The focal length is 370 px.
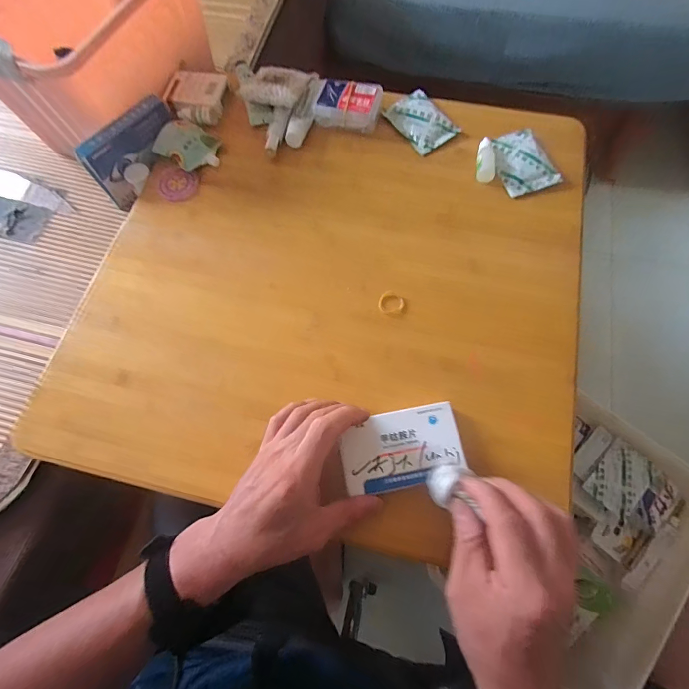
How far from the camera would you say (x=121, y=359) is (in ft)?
1.39

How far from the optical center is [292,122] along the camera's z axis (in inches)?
20.77

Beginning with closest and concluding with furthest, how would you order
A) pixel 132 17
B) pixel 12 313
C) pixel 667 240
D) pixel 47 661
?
pixel 47 661
pixel 132 17
pixel 12 313
pixel 667 240

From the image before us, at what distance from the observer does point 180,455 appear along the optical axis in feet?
1.25

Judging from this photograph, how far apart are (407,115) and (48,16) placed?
53.7 centimetres

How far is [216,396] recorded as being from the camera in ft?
1.33

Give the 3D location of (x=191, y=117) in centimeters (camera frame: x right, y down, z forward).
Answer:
(-21.5, -31.9, 54.7)

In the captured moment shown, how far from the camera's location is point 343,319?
1.398 ft

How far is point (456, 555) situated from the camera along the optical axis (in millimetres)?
284

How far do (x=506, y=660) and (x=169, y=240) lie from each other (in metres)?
0.52

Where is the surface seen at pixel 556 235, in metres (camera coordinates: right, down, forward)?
(0.255, -0.131, 0.445)

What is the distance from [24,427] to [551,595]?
0.51 metres

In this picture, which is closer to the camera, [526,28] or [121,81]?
[121,81]

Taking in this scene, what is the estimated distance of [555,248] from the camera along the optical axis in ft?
1.44

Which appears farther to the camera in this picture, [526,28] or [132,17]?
[526,28]

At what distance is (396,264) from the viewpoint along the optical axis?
0.45m

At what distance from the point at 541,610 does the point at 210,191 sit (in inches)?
21.77

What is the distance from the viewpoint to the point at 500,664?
0.24 metres

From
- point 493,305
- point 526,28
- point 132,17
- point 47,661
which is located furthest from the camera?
point 526,28

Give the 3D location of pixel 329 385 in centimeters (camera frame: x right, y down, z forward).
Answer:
(-1.6, 4.5, 40.3)

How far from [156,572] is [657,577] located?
1.984 ft

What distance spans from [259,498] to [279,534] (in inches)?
1.28

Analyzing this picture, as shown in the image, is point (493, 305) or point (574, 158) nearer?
point (493, 305)
